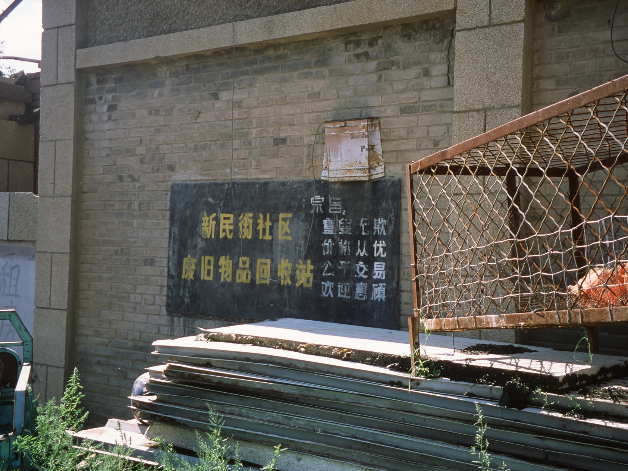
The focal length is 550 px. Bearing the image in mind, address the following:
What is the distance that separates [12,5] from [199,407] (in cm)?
956

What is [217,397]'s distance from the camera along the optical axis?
2881mm

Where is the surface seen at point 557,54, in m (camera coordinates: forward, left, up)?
(3.87, -1.74, 1.30)

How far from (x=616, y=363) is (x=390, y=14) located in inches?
126

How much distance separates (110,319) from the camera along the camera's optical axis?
241 inches

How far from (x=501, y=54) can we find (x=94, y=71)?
460cm

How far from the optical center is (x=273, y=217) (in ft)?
16.9

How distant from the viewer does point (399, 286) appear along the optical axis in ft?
14.6

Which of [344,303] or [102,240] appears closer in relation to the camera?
[344,303]

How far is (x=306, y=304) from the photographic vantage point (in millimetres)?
4885

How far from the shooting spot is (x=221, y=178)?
17.9 feet

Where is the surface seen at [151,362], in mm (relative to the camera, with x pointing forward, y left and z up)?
(5742, 1700, -1328)

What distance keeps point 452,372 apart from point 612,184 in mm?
2062

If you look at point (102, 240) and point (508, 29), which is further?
point (102, 240)

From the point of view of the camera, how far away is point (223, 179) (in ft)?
17.9

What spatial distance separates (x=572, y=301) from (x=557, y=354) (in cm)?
79

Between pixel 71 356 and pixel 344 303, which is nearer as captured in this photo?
pixel 344 303

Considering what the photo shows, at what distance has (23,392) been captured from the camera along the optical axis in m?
3.23

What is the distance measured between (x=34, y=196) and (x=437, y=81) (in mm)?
4970

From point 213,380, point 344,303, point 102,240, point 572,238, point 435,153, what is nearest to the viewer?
point 572,238

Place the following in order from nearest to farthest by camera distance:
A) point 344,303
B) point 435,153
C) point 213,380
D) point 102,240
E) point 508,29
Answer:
1. point 435,153
2. point 213,380
3. point 508,29
4. point 344,303
5. point 102,240

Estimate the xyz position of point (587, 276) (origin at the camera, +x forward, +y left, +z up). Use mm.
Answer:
(2223, -1127, -168)

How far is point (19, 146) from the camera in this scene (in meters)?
8.24
